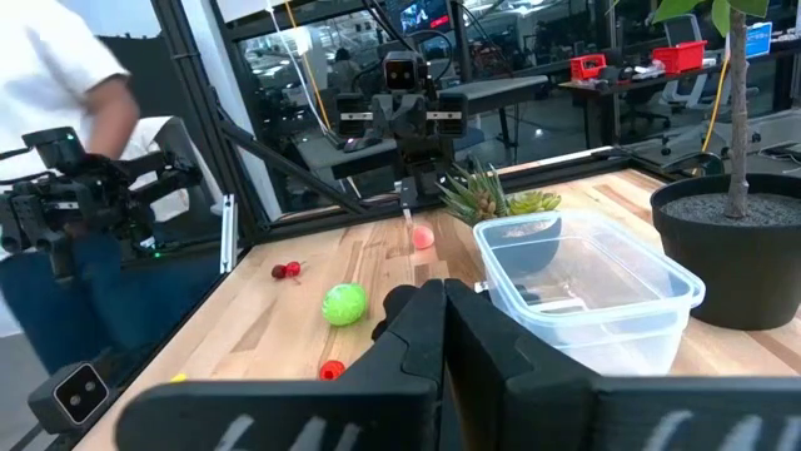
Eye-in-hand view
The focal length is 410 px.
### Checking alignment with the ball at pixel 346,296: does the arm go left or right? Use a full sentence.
From the hand's current position, the ball at pixel 346,296 is to the left.

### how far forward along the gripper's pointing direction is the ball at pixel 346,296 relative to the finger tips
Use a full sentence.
To be level with the ball at pixel 346,296, the gripper must still advance 29.4 centimeters.

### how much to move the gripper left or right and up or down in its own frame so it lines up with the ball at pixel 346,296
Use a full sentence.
To line the gripper up with the ball at pixel 346,296 in its own frame, it should move 8.0 centimeters left and 17.3 centimeters down.

